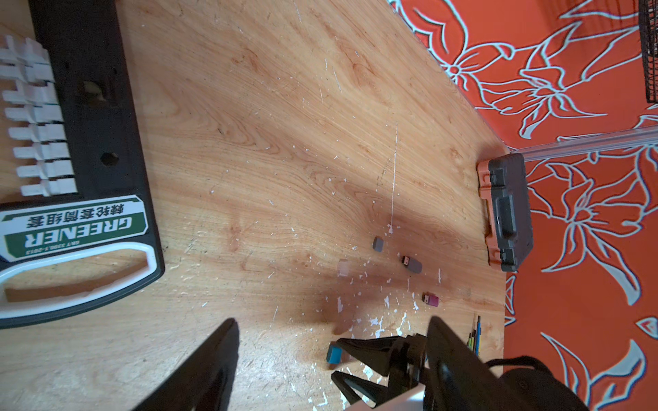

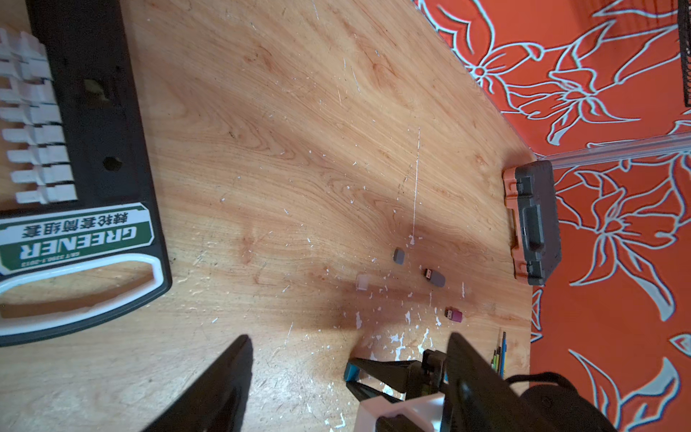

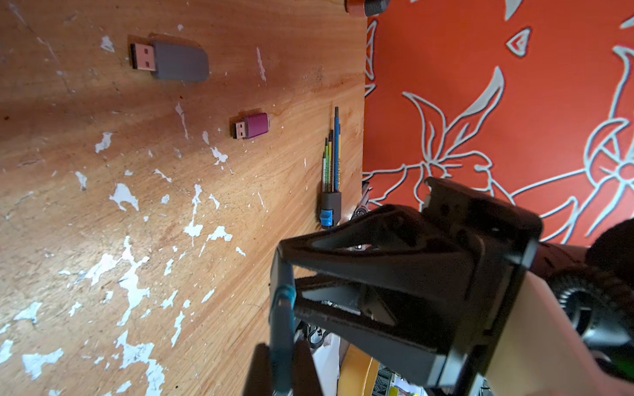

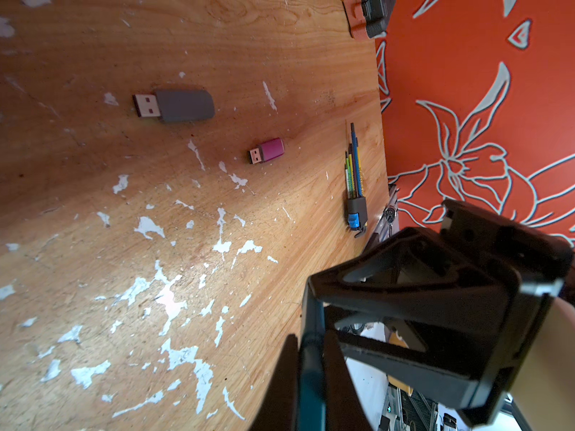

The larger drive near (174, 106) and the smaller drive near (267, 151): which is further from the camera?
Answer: the smaller drive
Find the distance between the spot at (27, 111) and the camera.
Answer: 120 millimeters
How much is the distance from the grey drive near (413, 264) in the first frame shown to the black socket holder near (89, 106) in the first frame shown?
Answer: 422 millimeters
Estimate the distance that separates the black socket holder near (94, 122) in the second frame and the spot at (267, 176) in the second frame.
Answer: 121 millimeters
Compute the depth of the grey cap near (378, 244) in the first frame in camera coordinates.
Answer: 346 millimeters
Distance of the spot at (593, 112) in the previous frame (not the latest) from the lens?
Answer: 548 millimeters
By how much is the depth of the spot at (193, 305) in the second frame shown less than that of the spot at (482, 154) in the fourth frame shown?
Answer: 314 millimeters
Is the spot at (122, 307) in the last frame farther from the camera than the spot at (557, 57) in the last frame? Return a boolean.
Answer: false
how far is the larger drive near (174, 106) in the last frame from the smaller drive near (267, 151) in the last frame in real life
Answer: 89 millimeters
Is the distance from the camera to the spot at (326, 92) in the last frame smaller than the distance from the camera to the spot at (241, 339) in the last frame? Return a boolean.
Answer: false
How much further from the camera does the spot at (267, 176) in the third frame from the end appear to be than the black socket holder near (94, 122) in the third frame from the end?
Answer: 81 millimeters
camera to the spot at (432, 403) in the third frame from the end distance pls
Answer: 217 millimeters
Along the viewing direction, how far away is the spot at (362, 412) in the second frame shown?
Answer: 187 millimeters
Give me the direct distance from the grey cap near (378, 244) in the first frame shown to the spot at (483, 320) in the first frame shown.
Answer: 425 millimeters
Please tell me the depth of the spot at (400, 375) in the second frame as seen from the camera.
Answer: 255 millimeters
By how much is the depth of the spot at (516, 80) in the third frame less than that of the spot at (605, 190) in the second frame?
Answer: 101 millimeters
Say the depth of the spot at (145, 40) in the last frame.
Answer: 154 millimeters
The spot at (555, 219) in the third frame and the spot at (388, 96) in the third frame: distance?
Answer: 400 millimeters
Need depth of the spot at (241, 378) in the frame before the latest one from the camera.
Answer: 293 millimeters
